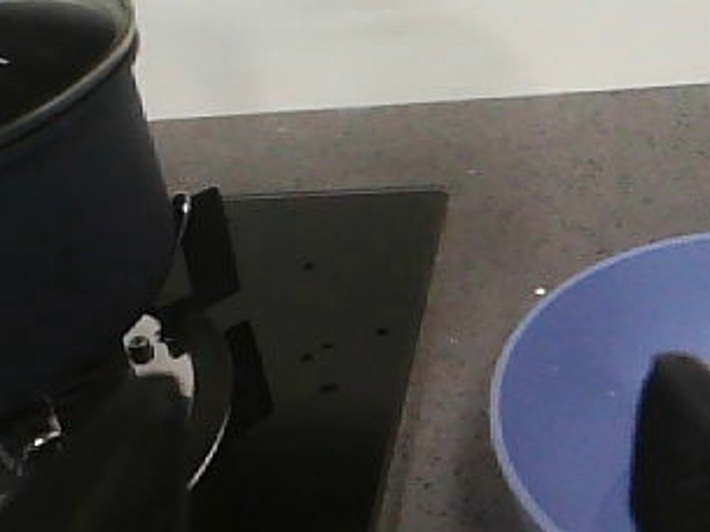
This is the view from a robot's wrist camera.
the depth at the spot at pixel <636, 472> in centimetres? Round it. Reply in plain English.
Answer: Measured from the camera, the spot at pixel <636, 472> is 12 centimeters away.
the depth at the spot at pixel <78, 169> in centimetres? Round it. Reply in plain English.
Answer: Measured from the camera, the spot at pixel <78, 169> is 33 centimeters away.
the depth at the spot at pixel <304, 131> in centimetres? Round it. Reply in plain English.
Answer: Measured from the camera, the spot at pixel <304, 131> is 61 centimeters away.
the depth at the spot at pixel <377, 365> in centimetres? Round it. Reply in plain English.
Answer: Measured from the camera, the spot at pixel <377, 365> is 44 centimeters away.
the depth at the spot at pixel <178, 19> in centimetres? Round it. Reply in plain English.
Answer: Measured from the camera, the spot at pixel <178, 19> is 62 centimeters away.
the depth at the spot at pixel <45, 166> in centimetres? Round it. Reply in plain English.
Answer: Measured from the camera, the spot at pixel <45, 166> is 32 centimeters away.
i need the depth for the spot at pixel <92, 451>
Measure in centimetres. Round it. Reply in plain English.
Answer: The distance between the lens and the spot at pixel <92, 451> is 10 centimeters.
